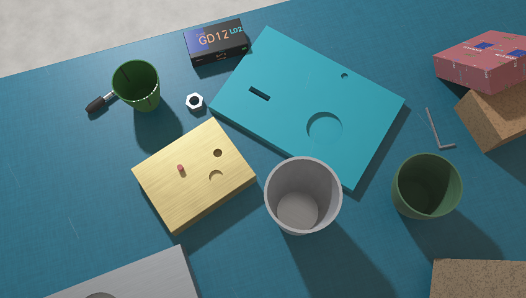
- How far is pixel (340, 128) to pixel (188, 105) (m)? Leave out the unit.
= 0.182
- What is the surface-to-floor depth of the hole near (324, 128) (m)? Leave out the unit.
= 0.006
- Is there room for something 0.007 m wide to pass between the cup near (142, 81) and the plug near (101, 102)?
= yes
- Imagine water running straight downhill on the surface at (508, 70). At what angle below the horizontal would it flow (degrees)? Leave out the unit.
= 43
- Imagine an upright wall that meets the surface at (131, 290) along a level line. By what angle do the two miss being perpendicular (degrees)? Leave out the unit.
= 0
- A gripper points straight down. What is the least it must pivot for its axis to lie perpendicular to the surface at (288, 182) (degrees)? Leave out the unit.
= 83
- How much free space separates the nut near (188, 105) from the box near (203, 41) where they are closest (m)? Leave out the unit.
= 0.039
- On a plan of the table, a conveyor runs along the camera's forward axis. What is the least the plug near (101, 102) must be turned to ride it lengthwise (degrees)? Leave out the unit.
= 50
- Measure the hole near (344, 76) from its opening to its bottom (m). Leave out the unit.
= 0.003
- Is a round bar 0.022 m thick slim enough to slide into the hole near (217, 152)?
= no
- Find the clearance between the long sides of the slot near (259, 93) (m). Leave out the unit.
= 0.007
